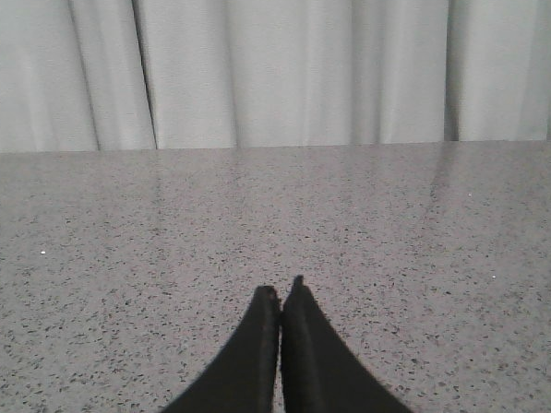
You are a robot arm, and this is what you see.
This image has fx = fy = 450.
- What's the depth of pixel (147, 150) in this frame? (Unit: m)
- Close to 0.591 metres.
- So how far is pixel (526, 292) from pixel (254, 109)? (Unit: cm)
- Roughly 41.1 centimetres.
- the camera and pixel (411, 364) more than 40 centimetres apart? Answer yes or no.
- No
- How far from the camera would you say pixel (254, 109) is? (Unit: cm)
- About 60.9 centimetres.
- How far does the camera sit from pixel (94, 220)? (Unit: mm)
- Close to 398 millimetres.
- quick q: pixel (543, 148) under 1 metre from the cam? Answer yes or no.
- Yes
